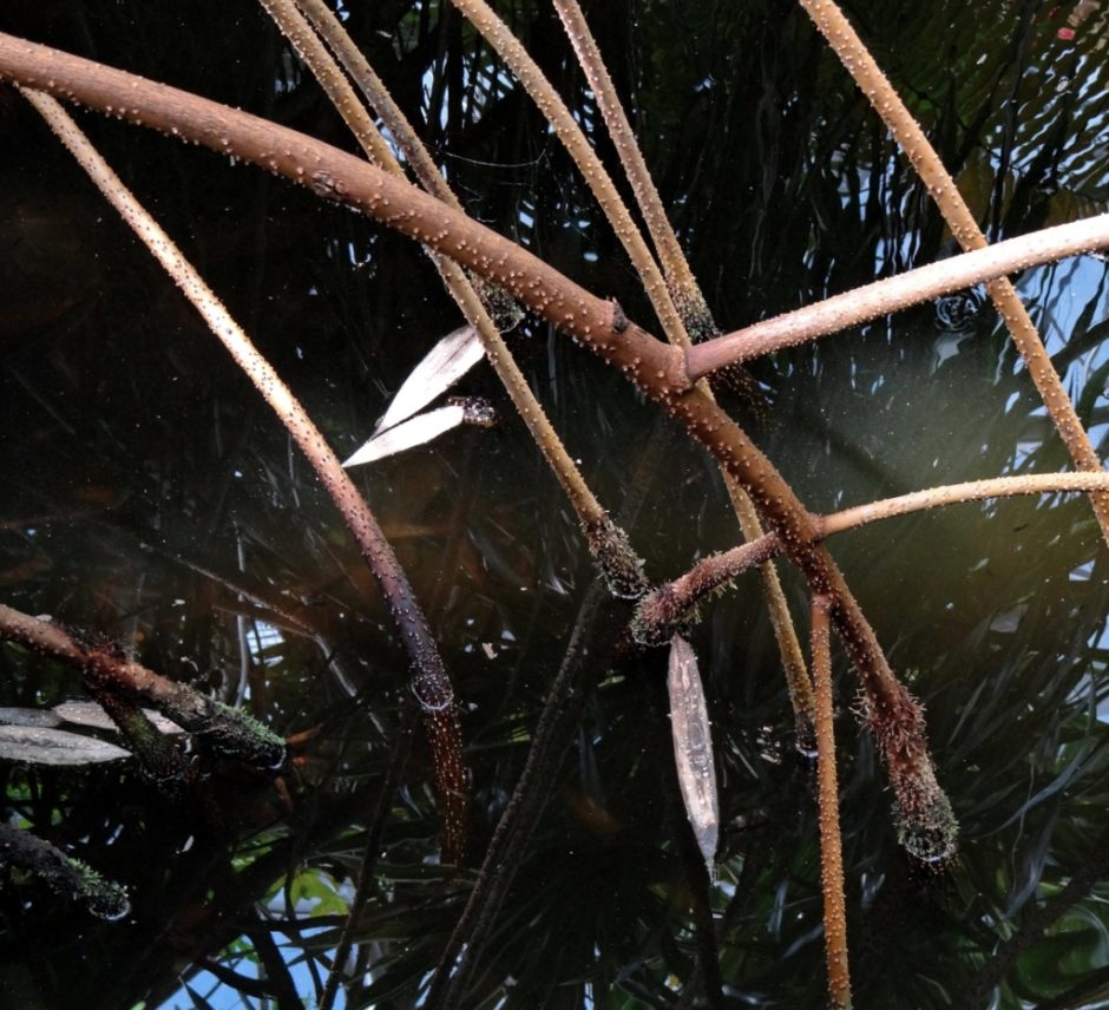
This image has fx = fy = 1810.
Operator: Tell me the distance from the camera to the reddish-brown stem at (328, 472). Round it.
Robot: 81 cm or so.
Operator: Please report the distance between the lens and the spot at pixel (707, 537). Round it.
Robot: Looks like 91 cm.
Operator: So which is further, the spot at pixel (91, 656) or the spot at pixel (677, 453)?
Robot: The spot at pixel (677, 453), by depth.
